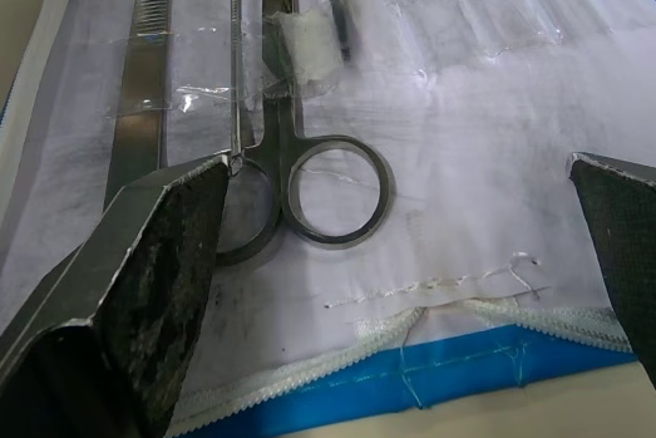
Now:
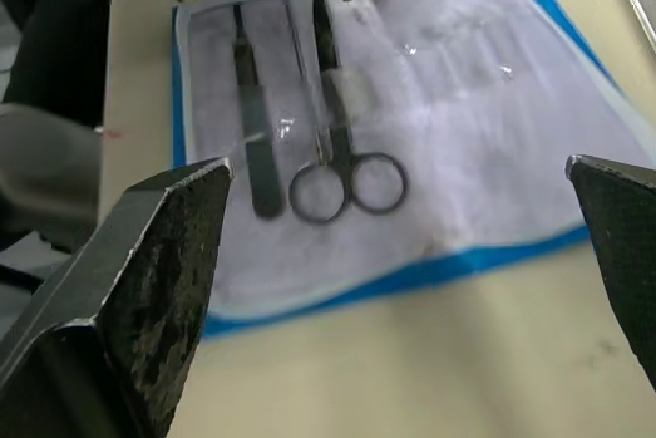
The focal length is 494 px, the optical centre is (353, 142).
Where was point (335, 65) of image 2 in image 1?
[288, 10]
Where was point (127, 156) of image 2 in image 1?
out of view
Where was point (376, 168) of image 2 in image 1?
[336, 164]
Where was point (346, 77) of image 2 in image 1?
[304, 24]
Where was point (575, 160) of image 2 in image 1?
on the gripper
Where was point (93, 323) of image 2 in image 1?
on the gripper
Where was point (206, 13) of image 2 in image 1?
out of view
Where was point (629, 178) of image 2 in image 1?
on the gripper
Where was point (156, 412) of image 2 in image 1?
on the gripper
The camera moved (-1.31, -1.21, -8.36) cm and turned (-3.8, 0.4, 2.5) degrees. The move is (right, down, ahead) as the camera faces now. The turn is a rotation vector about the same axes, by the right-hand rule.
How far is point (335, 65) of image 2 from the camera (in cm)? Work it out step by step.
Same point in image 1: (288, 10)
Lens distortion: small
Without the rotation = (288, 10) rotated by (3.8, -0.4, -2.5) degrees = (277, -23)
Disparity in y = -23 − 65 = -88 px
Pixels from centre = -23 − 142 = -165 px
Depth = (focal length × move down − pixels from centre × move ahead) / disparity = (494 × (-1.21) − (-165) × (-8.36)) / (-88) = (-597.74 − 1379.4) / (-88) = -1977.14 / (-88) = 22.5 cm
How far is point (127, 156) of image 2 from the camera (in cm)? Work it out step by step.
Same point in image 1: out of view, so can't triangulate
Depth ≈ 20.4 cm
